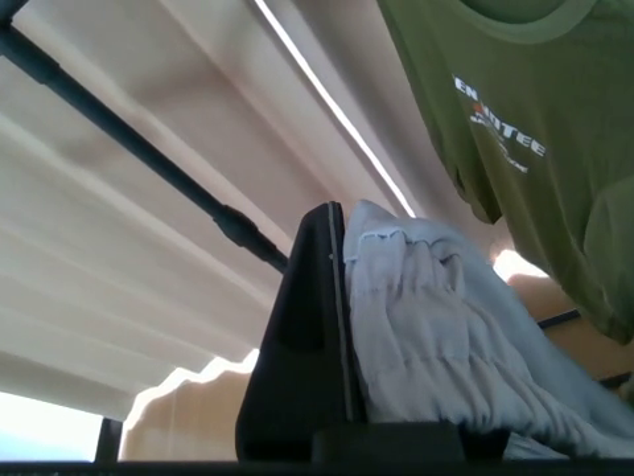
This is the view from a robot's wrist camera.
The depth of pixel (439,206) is 88.1 centimetres.
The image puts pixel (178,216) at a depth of 84.1 centimetres.
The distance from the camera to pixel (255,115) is 67.6 centimetres.
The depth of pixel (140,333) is 123.6 centimetres.
